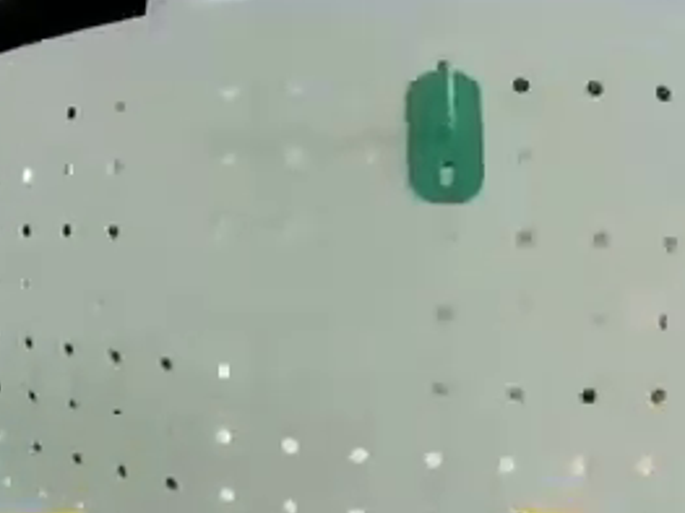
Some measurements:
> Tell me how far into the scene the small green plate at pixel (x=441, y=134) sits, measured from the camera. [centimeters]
17.5 cm from the camera.
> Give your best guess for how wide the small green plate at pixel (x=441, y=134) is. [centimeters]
About 2.5 cm, judging by the image.
